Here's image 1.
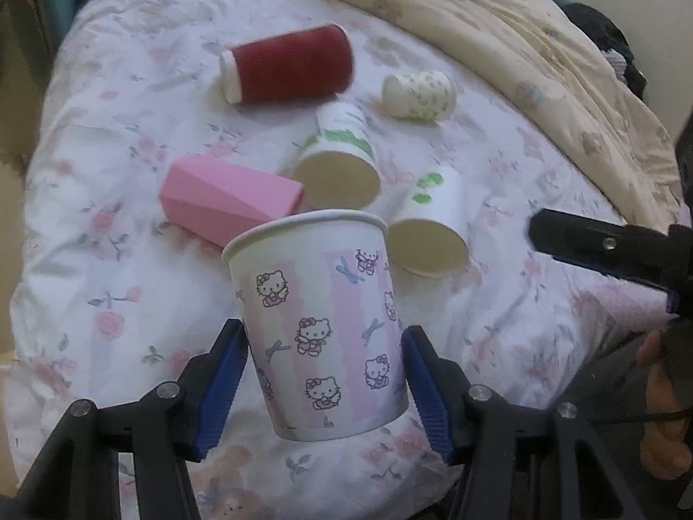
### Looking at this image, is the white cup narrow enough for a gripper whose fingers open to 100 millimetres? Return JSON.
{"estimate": true}

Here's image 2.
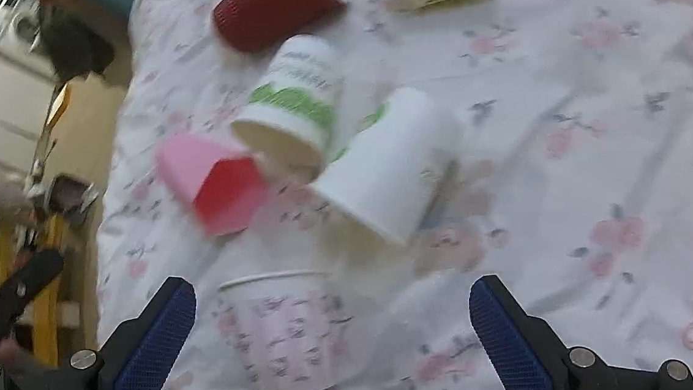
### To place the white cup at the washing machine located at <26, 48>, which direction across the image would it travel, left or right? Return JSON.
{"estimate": "left"}

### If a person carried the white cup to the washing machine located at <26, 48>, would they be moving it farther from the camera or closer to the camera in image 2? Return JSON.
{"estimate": "farther"}

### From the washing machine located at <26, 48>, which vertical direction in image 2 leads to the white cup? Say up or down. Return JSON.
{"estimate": "down"}

